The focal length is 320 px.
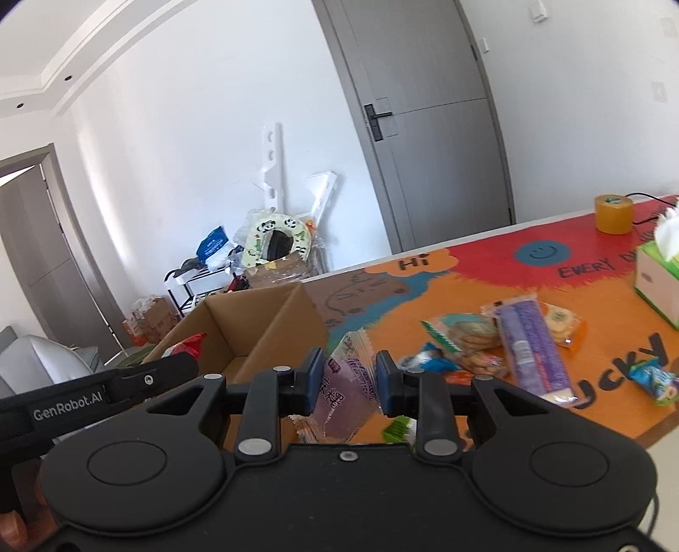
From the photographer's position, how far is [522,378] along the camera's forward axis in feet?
0.702

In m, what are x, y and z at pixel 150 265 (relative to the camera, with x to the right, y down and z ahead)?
(-1.584, -0.121, 2.193)

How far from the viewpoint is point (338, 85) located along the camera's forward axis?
157.9cm

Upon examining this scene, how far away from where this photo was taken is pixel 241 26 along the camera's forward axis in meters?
1.412

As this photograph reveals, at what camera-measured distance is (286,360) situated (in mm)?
264

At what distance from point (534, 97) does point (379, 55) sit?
35.73 inches

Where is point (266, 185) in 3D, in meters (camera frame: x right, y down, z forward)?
(-0.477, -0.551, 1.757)

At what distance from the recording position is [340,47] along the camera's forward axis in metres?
1.472

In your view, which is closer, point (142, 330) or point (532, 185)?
point (532, 185)

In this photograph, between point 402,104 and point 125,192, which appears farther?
point 125,192

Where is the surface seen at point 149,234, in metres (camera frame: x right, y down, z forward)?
(-1.525, -0.352, 2.069)

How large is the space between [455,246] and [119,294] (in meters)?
2.778

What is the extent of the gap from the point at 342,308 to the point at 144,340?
2509 millimetres

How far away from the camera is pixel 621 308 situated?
0.256 meters

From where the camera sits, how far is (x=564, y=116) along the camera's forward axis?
2.945 feet

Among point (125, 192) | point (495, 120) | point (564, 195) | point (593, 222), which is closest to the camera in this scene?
point (593, 222)

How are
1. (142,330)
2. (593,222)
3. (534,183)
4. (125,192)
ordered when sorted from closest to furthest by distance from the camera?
(593,222)
(534,183)
(125,192)
(142,330)

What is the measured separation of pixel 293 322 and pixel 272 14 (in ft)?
6.603

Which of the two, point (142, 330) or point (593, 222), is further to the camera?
point (142, 330)

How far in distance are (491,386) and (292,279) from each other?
1.737 m

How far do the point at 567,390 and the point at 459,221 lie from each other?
183.0cm

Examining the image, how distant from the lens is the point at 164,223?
2.026 meters

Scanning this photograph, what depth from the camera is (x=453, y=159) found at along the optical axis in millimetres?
1721
